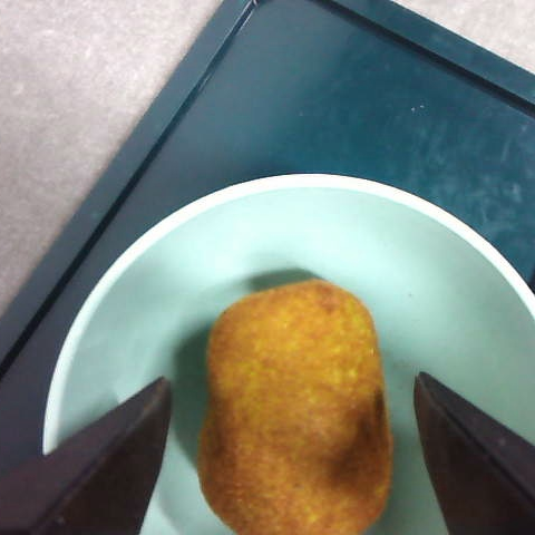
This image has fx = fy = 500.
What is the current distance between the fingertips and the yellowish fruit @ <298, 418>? Approximately 0.008 m.
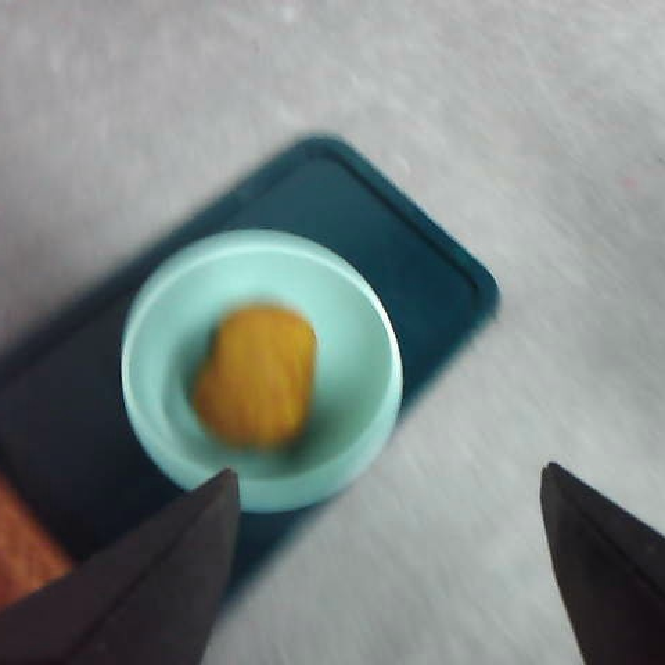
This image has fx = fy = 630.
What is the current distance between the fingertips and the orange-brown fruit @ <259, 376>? Approximately 0.184 m.
